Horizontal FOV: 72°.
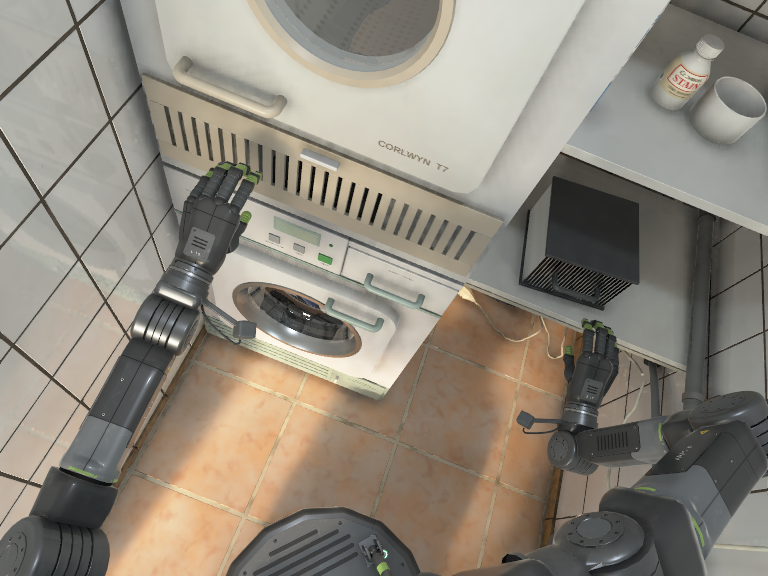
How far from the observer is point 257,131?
801 millimetres

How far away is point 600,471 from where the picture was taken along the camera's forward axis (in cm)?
146.6

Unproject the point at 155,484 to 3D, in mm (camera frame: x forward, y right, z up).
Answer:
(1492, -643, -553)

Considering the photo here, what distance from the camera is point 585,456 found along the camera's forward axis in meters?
0.903

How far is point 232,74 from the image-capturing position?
697 millimetres

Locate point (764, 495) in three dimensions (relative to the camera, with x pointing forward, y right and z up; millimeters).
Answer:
(926, 665, -363)

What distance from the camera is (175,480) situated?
150.6cm

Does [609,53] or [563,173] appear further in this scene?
[563,173]

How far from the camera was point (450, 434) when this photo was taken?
172.1 centimetres

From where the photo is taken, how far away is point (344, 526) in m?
1.309

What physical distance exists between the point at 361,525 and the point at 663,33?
1258 mm

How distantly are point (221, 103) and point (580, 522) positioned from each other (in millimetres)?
721

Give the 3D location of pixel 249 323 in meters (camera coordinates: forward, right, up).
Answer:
(0.723, -0.183, -0.048)

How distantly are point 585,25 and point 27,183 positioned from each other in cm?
68.7

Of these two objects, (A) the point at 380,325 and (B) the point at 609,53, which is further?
(A) the point at 380,325

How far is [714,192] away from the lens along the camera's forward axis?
0.826m

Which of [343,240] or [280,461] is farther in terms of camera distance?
[280,461]

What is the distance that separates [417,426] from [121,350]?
3.052 feet

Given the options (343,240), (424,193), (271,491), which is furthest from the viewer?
(271,491)

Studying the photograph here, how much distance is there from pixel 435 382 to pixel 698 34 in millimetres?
1197

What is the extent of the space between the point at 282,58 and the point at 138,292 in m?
0.690

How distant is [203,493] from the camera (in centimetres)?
150.5

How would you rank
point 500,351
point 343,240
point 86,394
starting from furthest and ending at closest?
point 500,351, point 86,394, point 343,240
